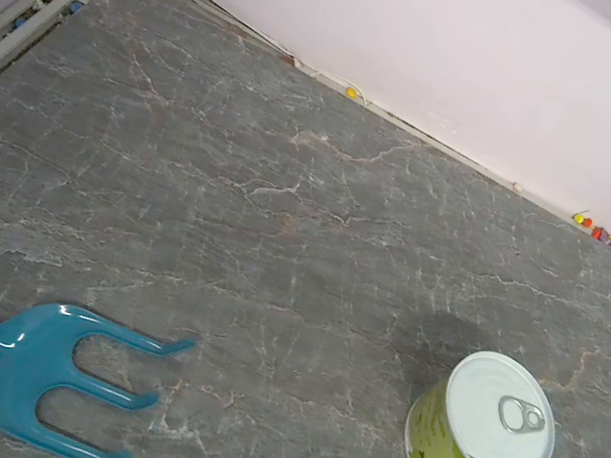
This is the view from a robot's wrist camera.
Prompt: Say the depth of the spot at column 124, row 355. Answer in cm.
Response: About 34.4 cm from the camera.

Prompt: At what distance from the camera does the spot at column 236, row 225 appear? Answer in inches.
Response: 16.3 in or so.

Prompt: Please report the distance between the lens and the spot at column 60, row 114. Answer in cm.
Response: Roughly 42.5 cm.

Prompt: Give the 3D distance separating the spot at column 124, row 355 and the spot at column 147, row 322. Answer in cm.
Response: The distance is about 2.4 cm.

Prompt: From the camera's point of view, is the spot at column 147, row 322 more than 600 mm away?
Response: no

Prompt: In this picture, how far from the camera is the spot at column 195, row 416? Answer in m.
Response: Around 0.335 m.

